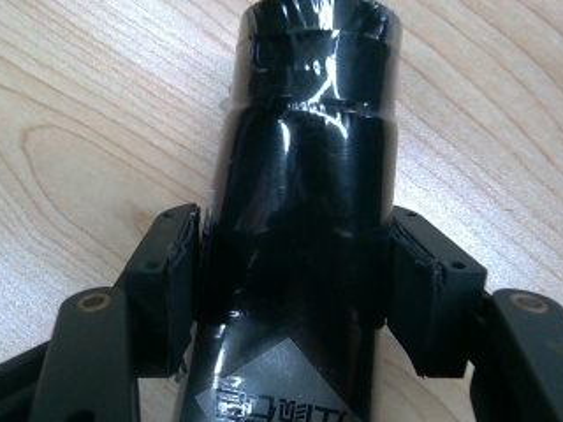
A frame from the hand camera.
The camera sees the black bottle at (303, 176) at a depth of 2.9 in.
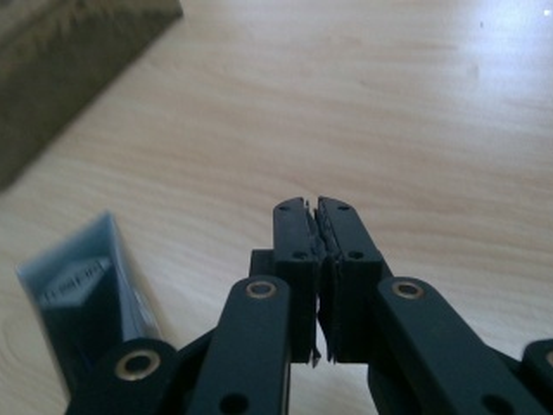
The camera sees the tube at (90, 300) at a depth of 6.8 in.
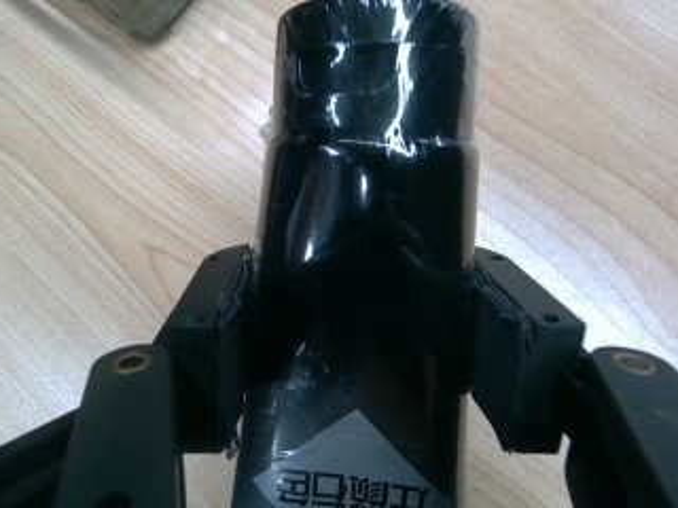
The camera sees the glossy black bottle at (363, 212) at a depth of 3.0 in.
